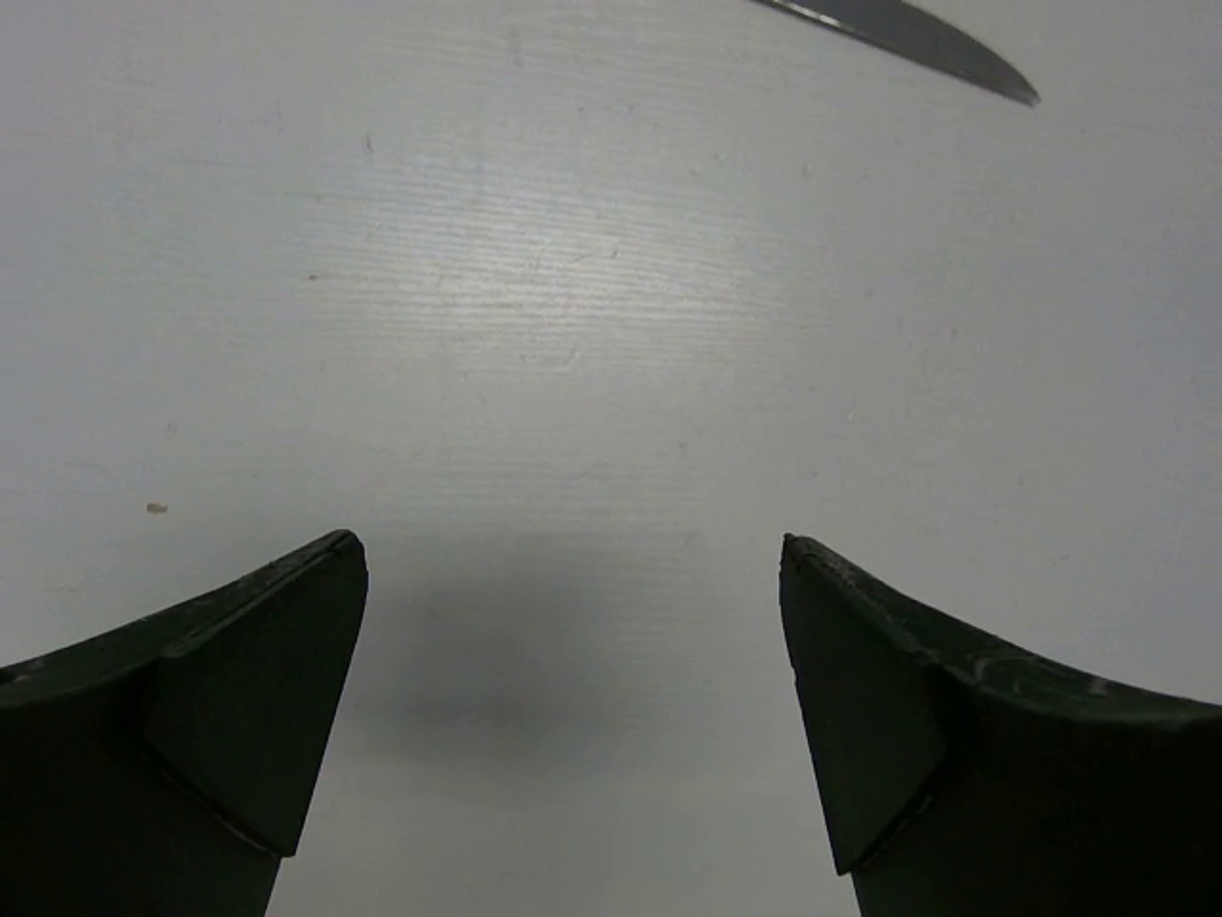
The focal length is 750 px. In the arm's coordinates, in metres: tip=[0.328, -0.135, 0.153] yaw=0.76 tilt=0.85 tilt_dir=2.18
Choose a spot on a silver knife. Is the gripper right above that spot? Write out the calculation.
Silver knife: pixel (936, 52)
Going straight down, the gripper lands at: (523, 493)
Offset right in the image ≈ 0.161 m
Offset up in the image ≈ 0.172 m
Image right, in the arm's axes = (cos(yaw), sin(yaw)) = (cos(0.76), sin(0.76)) = (0.725, 0.689)
Image up, in the arm's axes = (-sin(yaw), cos(yaw)) = (-0.689, 0.725)
Move = offset right × image right + offset up × image up = 0.161 × (0.725, 0.689) + 0.172 × (-0.689, 0.725) = (-0.002, 0.236) m
New position = tip + move = (0.328, -0.135) + (-0.002, 0.236) = (0.326, 0.101) m
Distance to move = √((-0.002)² + 0.236²) = 0.236 m
Lined up (within 0.02 m)? 0.236 ≥ 0.02, so no
